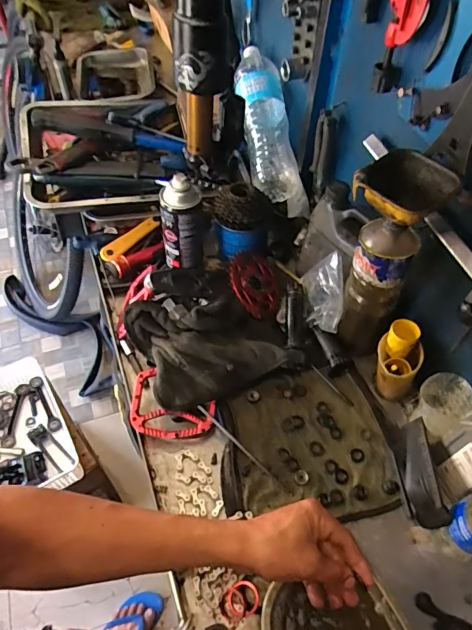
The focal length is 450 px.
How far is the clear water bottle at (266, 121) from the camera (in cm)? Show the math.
Edges: (251, 45), (290, 217)
Actual size: about 33.8 cm
Size in pixels = sqrt((290 - 251)^2 + (217 - 45)^2) = 176 px
Depth = focal length * actual size / size in pixels = 450 * 33.8 / 176 = 86.4 cm
